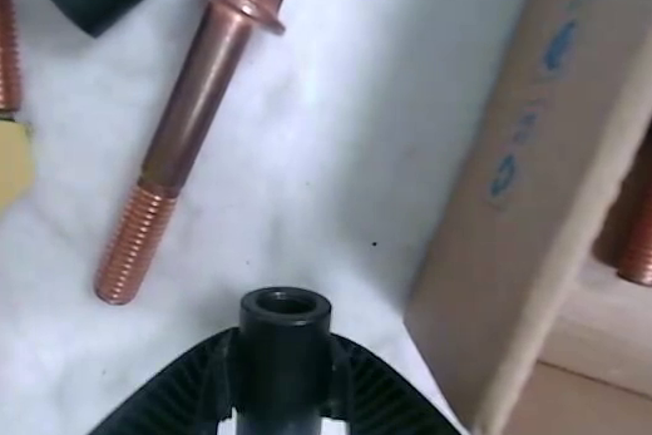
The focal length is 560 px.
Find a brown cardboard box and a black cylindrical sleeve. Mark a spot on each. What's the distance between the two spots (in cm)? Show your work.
Brown cardboard box: at (547, 187), depth ≈ 9.0 cm
Black cylindrical sleeve: at (280, 401), depth ≈ 12.0 cm
Offset across the image ≈ 6.0 cm
Depth offset = 12.0 − 9.0 = 3.0 cm
Distance = √(offset across the image² + depth offset²) = √(6.0² + 3.0²) = 6.7 cm
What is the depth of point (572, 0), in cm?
10.2
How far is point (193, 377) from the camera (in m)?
0.11
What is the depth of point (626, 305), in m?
0.13
